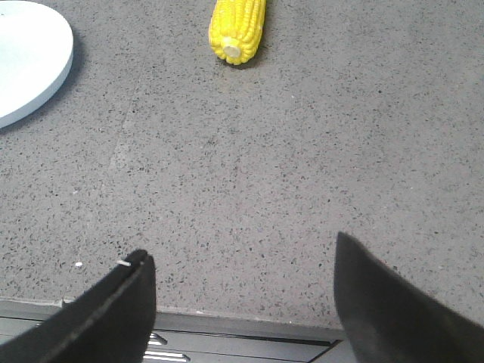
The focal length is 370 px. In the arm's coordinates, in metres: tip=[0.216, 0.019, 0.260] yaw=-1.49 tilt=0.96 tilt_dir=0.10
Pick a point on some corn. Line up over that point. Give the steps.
Corn: pixel (237, 19)
Going straight down, the gripper lands at: (259, 355)
Error right in the picture ≈ -0.007 m
Error up in the picture ≈ 0.284 m
Picture right, in the arm's axes = (cos(yaw), sin(yaw)) = (cos(-1.49), sin(-1.49)) = (0.081, -0.997)
Picture up, in the arm's axes = (-sin(yaw), cos(yaw)) = (0.997, 0.081)
Move = error right · picture right + error up · picture up = -0.007 · (0.081, -0.997) + 0.284 · (0.997, 0.081) = (0.283, 0.030) m
Target = tip + move = (0.216, 0.019) + (0.283, 0.030) = (0.499, 0.049) m
Distance to move = √(0.283² + 0.030²) = 0.285 m
Lined up already (within 0.02 m)? 0.285 ≥ 0.02, so no
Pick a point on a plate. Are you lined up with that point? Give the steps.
Plate: pixel (35, 34)
Going straight down, the gripper lands at: (259, 355)
Error right in the picture ≈ -0.229 m
Error up in the picture ≈ 0.319 m
Picture right, in the arm's axes = (cos(yaw), sin(yaw)) = (cos(-1.49), sin(-1.49)) = (0.081, -0.997)
Picture up, in the arm's axes = (-sin(yaw), cos(yaw)) = (0.997, 0.081)
Move = error right · picture right + error up · picture up = -0.229 · (0.081, -0.997) + 0.319 · (0.997, 0.081) = (0.299, 0.254) m
Target = tip + move = (0.216, 0.019) + (0.299, 0.254) = (0.515, 0.273) m
Distance to move = √(0.299² + 0.254²) = 0.392 m
Lined up (within 0.02 m)? 0.392 ≥ 0.02, so no
